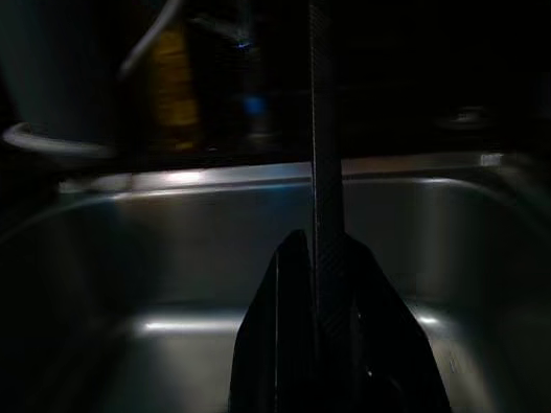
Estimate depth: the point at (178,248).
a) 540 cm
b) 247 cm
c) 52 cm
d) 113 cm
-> c) 52 cm
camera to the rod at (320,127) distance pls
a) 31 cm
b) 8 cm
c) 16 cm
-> b) 8 cm
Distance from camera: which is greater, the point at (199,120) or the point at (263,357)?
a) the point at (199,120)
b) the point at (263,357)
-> a) the point at (199,120)
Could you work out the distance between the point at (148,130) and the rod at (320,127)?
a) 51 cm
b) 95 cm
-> a) 51 cm
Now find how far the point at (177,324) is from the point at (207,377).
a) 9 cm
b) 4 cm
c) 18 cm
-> a) 9 cm
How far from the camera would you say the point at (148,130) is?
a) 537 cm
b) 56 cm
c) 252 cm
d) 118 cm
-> b) 56 cm
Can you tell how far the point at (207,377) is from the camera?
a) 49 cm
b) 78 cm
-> a) 49 cm
